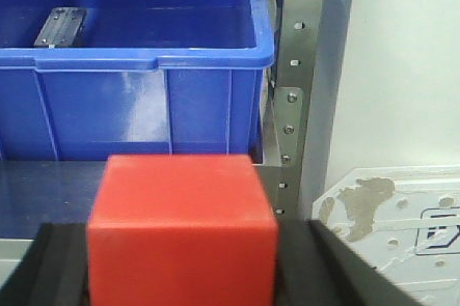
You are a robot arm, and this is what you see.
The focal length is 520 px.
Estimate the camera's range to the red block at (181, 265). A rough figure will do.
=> 9 cm.
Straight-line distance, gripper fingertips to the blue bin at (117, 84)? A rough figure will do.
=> 40 cm.
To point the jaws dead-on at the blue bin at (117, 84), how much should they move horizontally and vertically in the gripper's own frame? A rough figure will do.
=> 6 cm left; 8 cm down.
